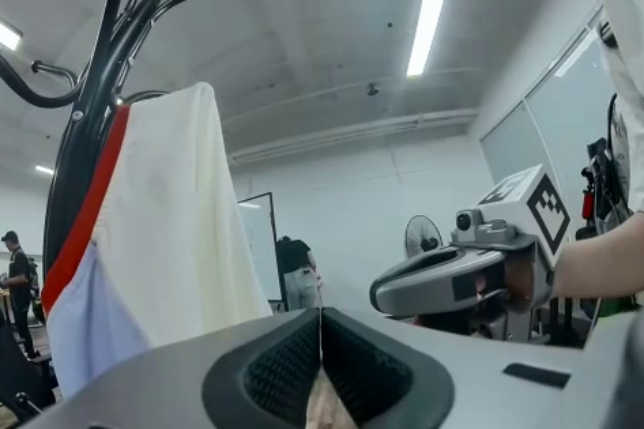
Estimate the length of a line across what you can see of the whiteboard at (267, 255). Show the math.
Actual span: about 88.9 cm
Edges: (254, 198), (277, 300)
Span in the image = sqrt((277 - 254)^2 + (300 - 198)^2) = 105 px
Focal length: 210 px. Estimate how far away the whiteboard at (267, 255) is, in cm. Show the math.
Distance from the camera = focal length * actual span / span in the image = 210 * 88.9 / 105 = 177.8 cm
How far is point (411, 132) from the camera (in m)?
3.268
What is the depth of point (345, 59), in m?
2.627
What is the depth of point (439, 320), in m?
0.144
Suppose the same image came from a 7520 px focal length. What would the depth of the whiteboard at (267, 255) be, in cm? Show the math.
Distance from the camera = focal length * actual span / span in the image = 7520 * 88.9 / 105 = 6366.9 cm
